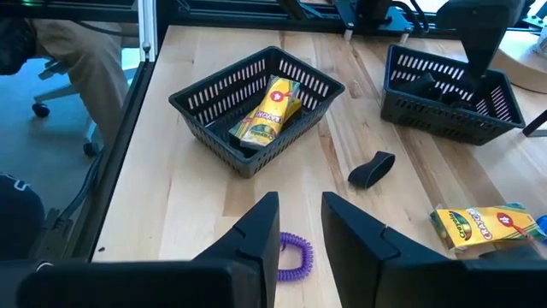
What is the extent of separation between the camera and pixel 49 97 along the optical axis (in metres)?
1.419

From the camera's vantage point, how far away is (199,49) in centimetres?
42.4

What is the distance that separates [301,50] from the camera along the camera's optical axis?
1.478 ft

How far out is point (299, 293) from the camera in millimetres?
220

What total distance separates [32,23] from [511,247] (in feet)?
4.147

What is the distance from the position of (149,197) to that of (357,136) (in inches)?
9.44

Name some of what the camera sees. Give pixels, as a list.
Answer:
- purple coiled band [291, 256]

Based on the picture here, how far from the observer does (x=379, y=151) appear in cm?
30.7

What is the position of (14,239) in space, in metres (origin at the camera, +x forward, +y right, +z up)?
(0.526, -0.509, -0.164)

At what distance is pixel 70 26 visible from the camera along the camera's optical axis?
0.843 meters

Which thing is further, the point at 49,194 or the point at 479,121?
the point at 49,194

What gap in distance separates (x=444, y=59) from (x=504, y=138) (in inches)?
5.14

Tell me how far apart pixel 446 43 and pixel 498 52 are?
0.088m

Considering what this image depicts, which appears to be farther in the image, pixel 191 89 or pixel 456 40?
pixel 456 40

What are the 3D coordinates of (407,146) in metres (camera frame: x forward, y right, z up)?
(0.335, 0.155, 0.008)

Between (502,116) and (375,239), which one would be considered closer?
(375,239)

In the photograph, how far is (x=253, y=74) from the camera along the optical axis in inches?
13.37

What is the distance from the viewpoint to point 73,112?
1.409 meters
